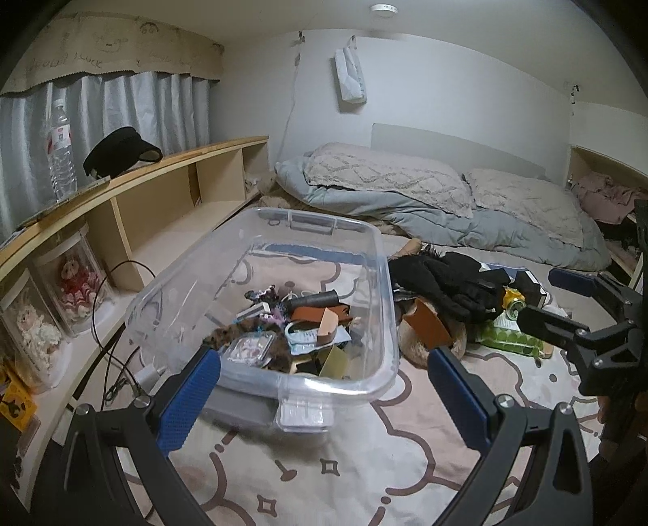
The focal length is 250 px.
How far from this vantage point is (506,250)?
31.77 inches

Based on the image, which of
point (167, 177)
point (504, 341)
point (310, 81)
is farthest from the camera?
point (310, 81)

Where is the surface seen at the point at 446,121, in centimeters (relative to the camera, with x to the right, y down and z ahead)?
(66.3, -82.7, 101.1)

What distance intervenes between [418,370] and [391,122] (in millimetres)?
1199

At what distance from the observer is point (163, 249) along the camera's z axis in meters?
0.696

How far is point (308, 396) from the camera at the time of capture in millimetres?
160

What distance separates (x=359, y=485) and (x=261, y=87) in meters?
1.566

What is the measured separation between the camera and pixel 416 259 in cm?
51.7

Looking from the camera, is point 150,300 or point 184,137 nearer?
point 150,300

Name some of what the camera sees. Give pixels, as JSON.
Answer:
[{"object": "clear plastic storage bin", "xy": [377, 250]}]

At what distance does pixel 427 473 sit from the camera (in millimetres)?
235

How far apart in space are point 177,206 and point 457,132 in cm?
145.0

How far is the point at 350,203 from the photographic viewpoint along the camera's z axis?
2.852 feet

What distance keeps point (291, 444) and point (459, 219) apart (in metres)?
0.914

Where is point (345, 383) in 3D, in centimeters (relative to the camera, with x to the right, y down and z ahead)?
(1.7, 7.6, 16.7)

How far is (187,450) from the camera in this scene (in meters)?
0.242

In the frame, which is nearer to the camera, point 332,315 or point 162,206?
point 332,315

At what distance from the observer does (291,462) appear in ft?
0.847
